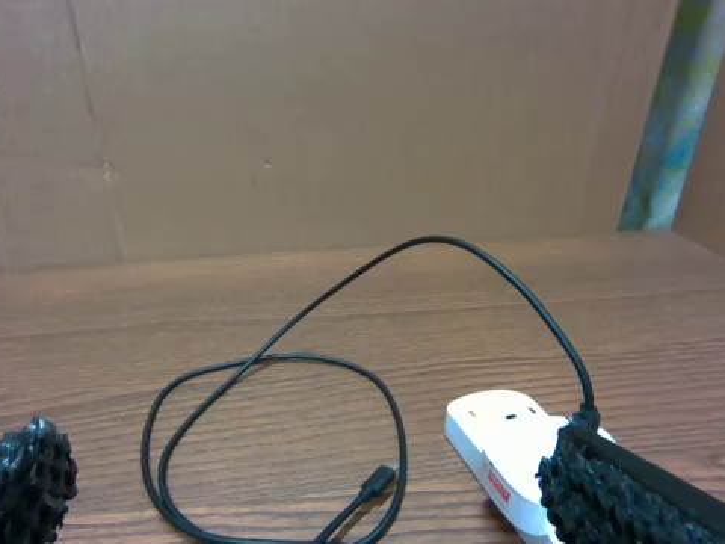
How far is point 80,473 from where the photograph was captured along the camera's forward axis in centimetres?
31.1

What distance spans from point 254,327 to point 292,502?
204 millimetres

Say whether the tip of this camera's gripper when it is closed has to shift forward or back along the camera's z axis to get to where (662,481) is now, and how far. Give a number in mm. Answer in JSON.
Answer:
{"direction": "back", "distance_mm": 20}

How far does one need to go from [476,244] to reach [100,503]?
523 millimetres

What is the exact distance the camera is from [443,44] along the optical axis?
1.847 ft

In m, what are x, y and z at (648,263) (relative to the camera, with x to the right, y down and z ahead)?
(0.339, -0.010, 0.614)

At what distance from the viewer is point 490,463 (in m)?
0.293

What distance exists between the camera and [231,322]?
481 mm

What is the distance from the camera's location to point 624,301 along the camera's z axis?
535mm

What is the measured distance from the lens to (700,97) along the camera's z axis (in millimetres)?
640

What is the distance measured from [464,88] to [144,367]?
1.528 feet

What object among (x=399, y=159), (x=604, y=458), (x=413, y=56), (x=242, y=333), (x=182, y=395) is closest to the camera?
(x=604, y=458)

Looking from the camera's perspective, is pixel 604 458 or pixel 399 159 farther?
pixel 399 159

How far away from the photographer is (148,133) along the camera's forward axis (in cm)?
54.5

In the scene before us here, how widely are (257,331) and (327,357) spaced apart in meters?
0.082

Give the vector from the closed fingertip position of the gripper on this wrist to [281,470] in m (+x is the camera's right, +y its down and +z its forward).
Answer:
(-0.045, 0.098, 0.227)

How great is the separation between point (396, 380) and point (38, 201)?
0.476 m

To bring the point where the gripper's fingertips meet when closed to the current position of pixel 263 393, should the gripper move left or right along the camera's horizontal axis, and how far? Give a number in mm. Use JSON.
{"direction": "left", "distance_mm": 71}

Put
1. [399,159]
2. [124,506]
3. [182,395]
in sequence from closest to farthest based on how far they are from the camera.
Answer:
[124,506]
[182,395]
[399,159]

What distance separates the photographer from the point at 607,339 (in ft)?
1.544

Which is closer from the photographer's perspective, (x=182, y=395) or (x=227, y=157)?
(x=182, y=395)

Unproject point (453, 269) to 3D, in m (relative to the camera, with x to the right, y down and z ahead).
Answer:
(0.107, -0.003, 0.595)

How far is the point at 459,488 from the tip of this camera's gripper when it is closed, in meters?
0.252

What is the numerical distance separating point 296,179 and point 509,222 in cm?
29.0

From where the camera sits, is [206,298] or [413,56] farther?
[413,56]

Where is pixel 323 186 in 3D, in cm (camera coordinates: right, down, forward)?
(-4.9, -10.6, 60.8)

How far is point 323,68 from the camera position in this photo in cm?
55.1
